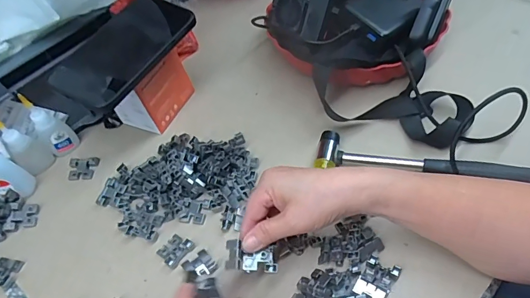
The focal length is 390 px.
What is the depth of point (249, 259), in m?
0.352
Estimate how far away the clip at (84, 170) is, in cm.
47.7
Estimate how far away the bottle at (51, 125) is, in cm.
46.8
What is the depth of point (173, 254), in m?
0.404
